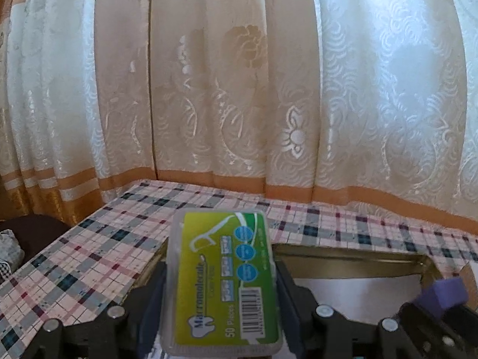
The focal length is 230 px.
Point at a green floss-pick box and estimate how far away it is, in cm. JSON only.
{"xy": [221, 297], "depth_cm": 9.4}
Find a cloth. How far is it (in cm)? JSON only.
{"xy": [91, 266], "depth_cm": 25.1}
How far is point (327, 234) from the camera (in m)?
0.302
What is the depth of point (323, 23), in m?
0.217
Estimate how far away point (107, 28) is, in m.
0.300
